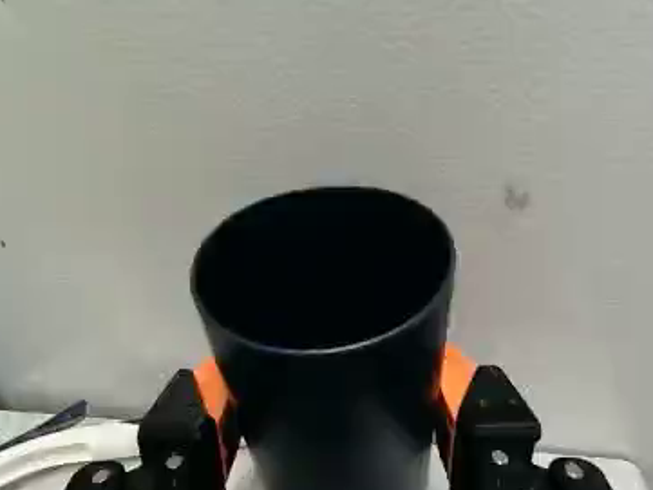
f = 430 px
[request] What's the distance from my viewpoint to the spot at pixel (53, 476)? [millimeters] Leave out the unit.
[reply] 276
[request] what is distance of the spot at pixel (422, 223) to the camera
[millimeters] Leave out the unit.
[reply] 120
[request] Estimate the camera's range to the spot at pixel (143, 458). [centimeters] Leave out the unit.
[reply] 11.9
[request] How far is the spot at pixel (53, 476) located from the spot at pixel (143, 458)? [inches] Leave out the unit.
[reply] 8.7
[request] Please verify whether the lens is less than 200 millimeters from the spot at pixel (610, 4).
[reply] yes
